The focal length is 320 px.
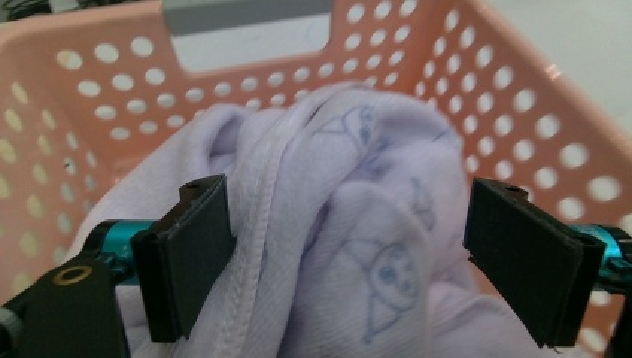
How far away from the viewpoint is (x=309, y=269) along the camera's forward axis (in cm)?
11.5

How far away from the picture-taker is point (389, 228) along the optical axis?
117mm

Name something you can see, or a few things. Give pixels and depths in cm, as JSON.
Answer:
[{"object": "pale purple cloth", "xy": [351, 246], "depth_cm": 11.4}]

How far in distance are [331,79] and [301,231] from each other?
17.2 centimetres

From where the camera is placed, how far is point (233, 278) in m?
0.10

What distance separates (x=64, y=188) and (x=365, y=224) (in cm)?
18.8

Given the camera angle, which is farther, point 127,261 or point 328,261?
point 328,261

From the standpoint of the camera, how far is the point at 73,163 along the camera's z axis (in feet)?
0.68

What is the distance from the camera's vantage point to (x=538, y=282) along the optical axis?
0.07m

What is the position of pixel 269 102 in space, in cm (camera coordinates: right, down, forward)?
(-3.6, -5.9, 24.7)

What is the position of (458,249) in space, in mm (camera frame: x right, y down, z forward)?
(74, 37, 169)

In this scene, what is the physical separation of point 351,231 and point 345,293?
0.072 ft

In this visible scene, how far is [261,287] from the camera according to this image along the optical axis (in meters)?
0.10

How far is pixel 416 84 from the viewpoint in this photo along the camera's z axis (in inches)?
10.50

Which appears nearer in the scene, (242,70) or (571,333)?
(571,333)

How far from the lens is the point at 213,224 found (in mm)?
86

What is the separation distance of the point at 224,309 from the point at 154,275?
0.116 ft

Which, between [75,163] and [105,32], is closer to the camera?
[105,32]
